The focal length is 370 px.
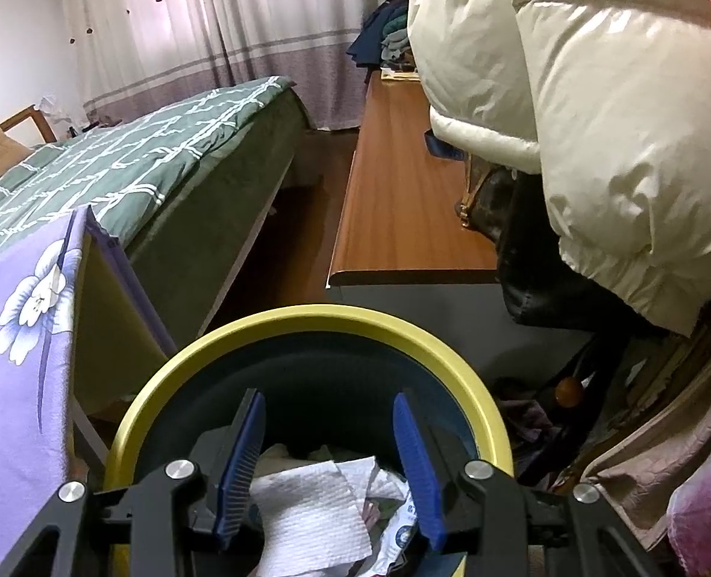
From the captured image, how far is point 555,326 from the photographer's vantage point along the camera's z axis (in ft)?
0.917

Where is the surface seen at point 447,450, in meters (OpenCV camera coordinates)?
(0.024, 0.041, 0.086)

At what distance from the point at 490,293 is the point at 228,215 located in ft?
2.858

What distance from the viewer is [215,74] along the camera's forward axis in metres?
2.375

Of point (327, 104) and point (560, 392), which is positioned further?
point (327, 104)

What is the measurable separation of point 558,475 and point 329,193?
176.6 cm

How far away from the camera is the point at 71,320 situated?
0.658ft

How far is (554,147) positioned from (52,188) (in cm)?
176.5

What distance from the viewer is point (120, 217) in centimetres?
71.1

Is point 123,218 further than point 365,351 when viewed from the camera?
Yes

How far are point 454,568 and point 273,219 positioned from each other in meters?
1.806

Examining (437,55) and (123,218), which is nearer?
(437,55)

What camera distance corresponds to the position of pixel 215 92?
179.5cm

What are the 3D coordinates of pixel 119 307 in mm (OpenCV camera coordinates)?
(-322, 23, 433)

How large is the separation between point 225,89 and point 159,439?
2.117 meters

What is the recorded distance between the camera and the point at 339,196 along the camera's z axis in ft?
6.304

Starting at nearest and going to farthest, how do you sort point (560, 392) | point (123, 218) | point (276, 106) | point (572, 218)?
point (572, 218) < point (560, 392) < point (123, 218) < point (276, 106)

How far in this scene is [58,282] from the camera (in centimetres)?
22.5

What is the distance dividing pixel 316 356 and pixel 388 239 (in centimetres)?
29.9

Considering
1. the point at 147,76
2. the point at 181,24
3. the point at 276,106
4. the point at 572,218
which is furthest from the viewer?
the point at 147,76

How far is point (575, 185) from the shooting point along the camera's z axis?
0.406 ft

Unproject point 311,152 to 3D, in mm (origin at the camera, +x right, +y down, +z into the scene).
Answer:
(-290, -944, 2433)

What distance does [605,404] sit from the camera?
1.270ft
